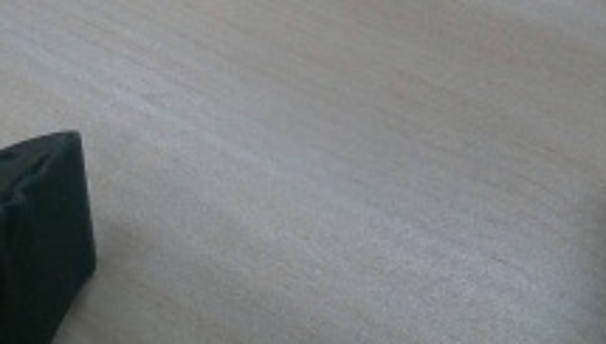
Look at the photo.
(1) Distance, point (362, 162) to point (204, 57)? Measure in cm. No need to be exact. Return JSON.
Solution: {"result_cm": 4}
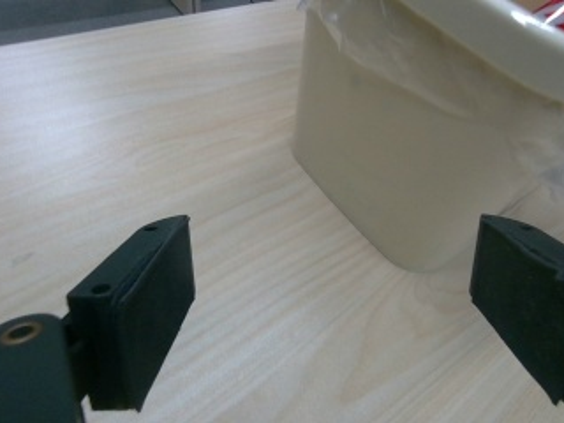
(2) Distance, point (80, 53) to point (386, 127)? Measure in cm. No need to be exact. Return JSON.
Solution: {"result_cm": 27}
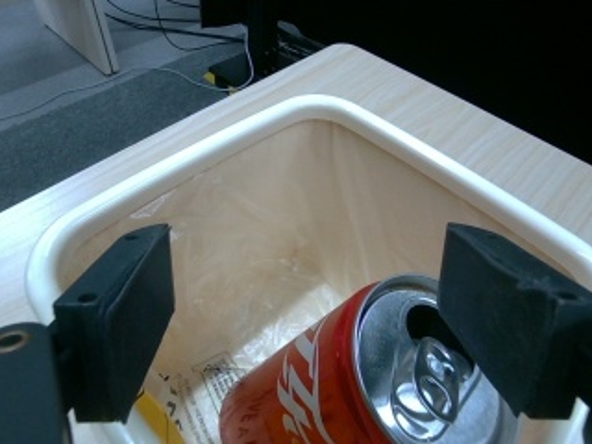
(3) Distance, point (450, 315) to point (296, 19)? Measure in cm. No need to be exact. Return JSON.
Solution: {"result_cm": 167}
